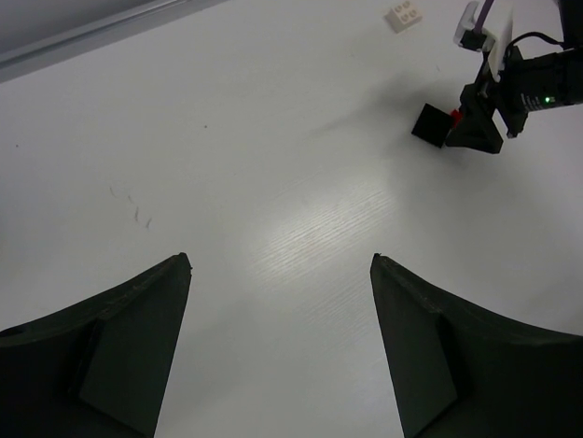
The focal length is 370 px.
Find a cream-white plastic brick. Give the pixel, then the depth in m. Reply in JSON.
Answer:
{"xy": [404, 15], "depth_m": 0.531}

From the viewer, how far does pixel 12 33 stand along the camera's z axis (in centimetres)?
45.4

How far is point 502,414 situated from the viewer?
61mm

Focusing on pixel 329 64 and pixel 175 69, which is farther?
pixel 329 64

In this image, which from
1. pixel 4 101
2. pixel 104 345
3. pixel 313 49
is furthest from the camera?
pixel 313 49

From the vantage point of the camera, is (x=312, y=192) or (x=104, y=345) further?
(x=312, y=192)

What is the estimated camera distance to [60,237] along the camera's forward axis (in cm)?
41.4

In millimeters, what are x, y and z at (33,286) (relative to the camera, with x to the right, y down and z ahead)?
(-284, 74, 401)

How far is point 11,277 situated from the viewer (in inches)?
15.70

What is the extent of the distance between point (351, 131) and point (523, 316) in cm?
34.8

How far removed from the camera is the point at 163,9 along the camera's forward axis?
49.9 cm

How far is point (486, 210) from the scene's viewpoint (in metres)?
0.51

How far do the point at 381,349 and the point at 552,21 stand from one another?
60.7 cm

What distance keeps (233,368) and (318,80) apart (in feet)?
1.27

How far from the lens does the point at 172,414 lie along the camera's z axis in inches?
15.79

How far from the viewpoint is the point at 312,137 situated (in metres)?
0.49

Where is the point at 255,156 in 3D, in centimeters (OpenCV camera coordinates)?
(-4.7, -8.0, 47.1)

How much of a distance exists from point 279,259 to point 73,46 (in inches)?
14.98
